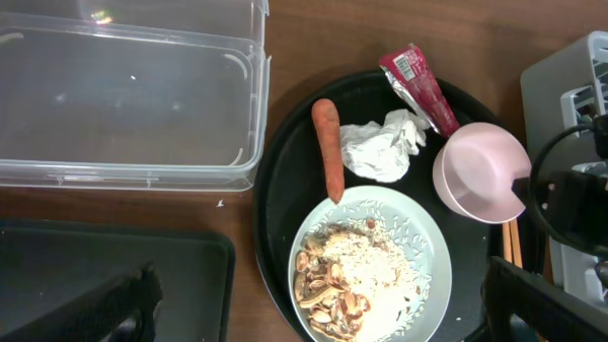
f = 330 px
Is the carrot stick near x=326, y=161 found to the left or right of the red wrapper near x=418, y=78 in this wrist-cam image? Left
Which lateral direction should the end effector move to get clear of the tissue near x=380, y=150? Left
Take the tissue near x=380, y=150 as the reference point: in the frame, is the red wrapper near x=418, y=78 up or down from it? Up
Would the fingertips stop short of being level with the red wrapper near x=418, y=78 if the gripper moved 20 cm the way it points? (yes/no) Yes
